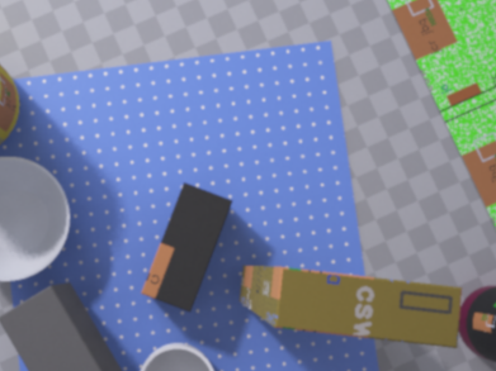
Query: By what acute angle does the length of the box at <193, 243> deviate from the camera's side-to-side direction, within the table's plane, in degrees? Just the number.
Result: 70
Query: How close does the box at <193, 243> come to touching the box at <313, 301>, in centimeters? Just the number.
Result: 2.4
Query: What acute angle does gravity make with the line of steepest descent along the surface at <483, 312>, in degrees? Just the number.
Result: 0
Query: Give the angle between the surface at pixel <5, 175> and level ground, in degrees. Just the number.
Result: 54
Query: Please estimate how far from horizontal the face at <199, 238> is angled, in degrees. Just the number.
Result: 0
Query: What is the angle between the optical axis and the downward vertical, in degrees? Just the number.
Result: 8
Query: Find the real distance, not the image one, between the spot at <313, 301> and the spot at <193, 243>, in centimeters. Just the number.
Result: 16.6
